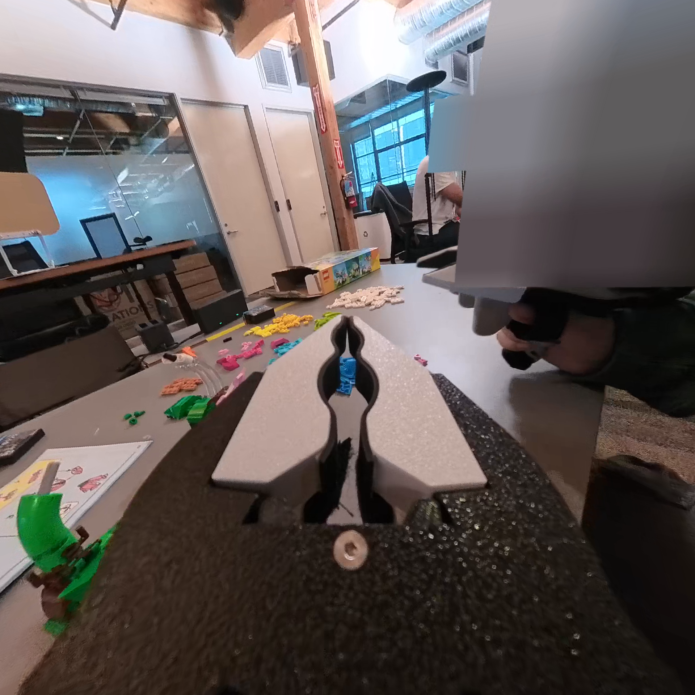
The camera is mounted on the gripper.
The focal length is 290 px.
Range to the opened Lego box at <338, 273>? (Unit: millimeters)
744 millimeters
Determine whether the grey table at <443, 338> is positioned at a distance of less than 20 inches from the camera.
yes
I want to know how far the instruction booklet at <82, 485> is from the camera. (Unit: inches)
10.2 inches
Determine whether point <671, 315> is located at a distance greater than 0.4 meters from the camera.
no
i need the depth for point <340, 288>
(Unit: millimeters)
753 millimeters
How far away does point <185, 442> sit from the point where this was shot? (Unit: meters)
0.072 meters
